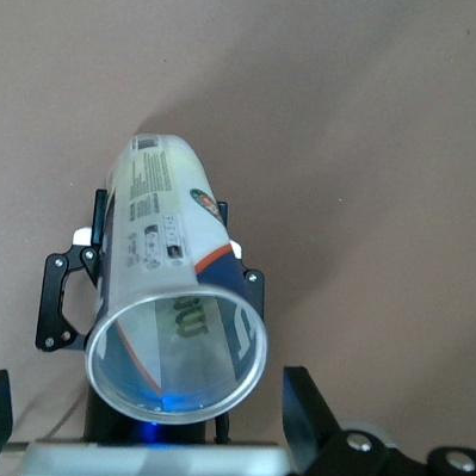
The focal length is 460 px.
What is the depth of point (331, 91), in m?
0.36
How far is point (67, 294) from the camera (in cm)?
39.0
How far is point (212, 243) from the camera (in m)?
0.19
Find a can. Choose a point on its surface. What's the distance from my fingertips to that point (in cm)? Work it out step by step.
Where the fingertips would meet: at (147, 376), depth ≈ 16.4 cm
Can: at (177, 350), depth ≈ 20.9 cm
Ahead = object depth − fingertip depth = 20.9 − 16.4 = 4.5 cm
Right of the fingertips ≈ 1.0 cm
Down from the fingertips ≈ 0.4 cm
Distance = √(ahead² + right² + down²) = √(4.5² + 1.0² + 0.4²) = 4.6 cm
